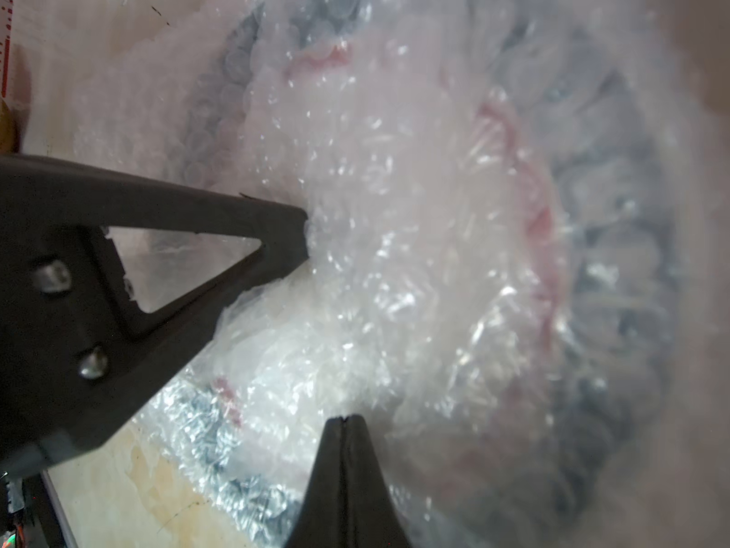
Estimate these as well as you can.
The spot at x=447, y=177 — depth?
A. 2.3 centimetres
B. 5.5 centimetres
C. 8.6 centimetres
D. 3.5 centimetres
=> C
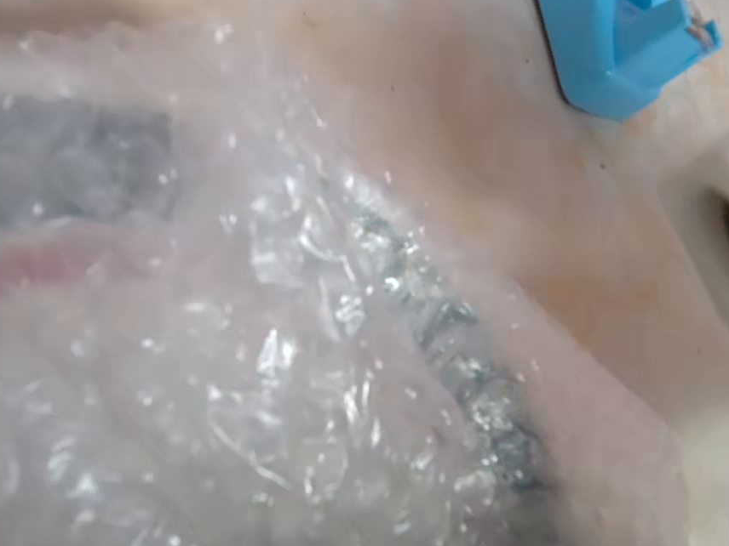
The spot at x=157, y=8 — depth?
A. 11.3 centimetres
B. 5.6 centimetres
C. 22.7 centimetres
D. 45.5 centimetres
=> A
